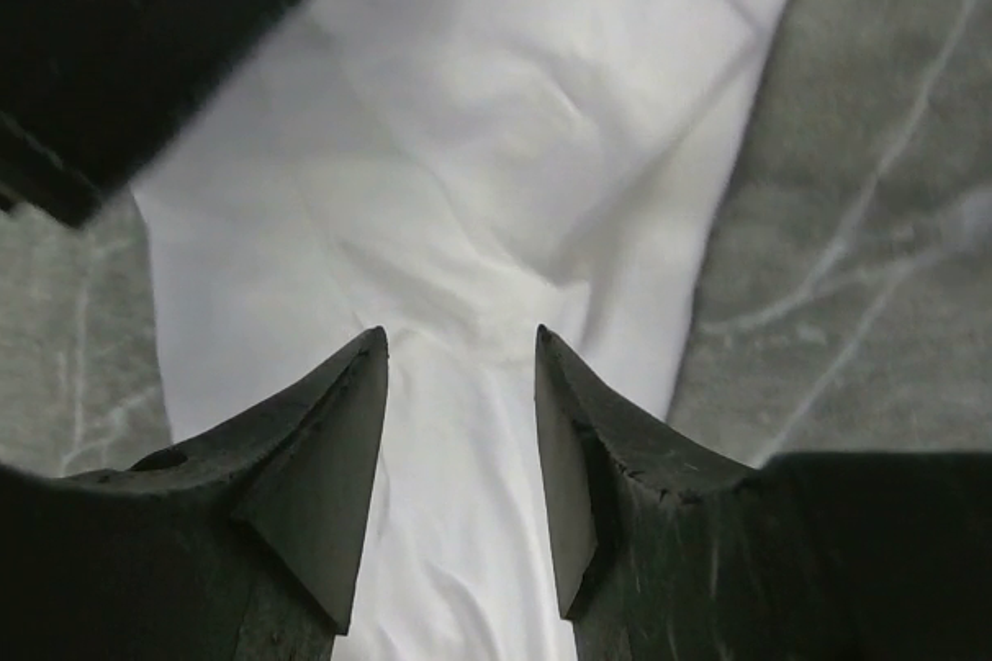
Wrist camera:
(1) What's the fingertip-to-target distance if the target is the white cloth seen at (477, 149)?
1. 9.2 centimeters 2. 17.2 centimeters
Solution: 1. 9.2 centimeters
